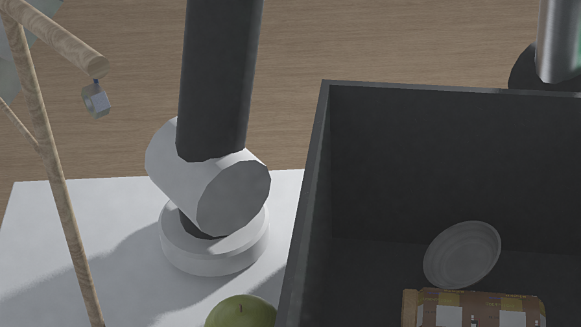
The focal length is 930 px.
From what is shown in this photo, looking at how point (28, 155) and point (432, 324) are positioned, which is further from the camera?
point (28, 155)

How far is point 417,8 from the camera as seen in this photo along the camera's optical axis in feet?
8.95

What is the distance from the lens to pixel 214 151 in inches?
37.30

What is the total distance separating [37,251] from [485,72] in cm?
166.8

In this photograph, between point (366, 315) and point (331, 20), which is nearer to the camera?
point (366, 315)

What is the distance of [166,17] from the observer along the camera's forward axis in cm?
274.8

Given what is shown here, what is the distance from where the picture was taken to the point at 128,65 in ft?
8.45

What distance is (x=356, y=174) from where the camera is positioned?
99.1 cm

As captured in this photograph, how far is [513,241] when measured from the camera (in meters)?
1.02

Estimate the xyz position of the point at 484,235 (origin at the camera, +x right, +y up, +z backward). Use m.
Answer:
(0.195, -0.072, -0.939)

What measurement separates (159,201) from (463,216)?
14.27 inches

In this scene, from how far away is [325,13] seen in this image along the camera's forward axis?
2731 mm

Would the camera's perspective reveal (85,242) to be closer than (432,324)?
No

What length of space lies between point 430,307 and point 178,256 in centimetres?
29.0

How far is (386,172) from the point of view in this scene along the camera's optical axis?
3.225 feet

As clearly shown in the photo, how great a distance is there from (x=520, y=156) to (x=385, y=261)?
193 mm

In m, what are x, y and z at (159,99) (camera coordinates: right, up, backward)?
(-0.344, 0.168, -2.456)
